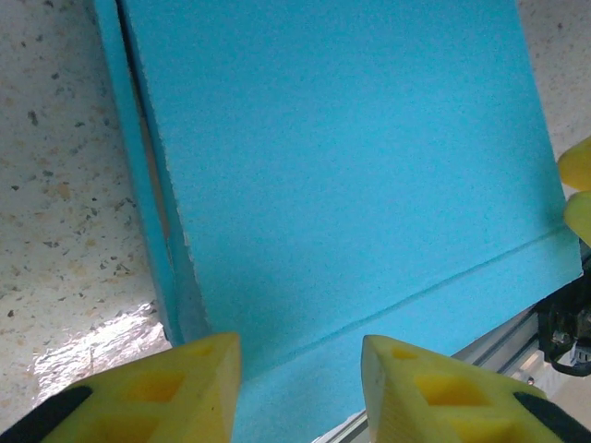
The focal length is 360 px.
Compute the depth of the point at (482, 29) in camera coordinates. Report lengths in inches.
It's roughly 6.3 inches from the lens.
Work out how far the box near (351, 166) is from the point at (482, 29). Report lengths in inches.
Looks like 3.9 inches.
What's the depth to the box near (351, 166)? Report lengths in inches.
I'd say 4.9 inches.
